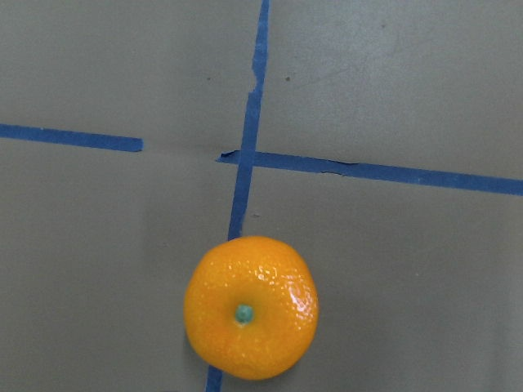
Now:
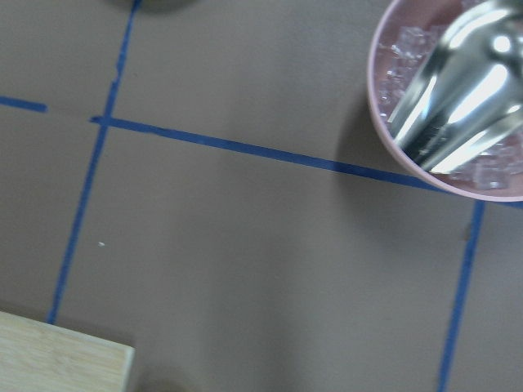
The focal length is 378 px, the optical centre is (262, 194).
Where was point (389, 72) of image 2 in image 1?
out of view
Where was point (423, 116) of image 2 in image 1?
out of view
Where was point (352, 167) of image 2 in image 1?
out of view
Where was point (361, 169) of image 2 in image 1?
out of view
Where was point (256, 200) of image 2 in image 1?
out of view
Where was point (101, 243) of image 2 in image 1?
hidden
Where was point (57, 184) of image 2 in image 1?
[174, 268]
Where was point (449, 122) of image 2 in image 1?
out of view
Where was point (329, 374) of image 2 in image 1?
out of view
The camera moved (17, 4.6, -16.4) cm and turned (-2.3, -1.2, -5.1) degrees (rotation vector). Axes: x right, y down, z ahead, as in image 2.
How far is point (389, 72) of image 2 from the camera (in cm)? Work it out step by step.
In image 1: out of view, so can't triangulate
Depth ≈ 35.3 cm
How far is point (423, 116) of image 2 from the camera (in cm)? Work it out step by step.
In image 1: out of view, so can't triangulate
Depth ≈ 31.5 cm
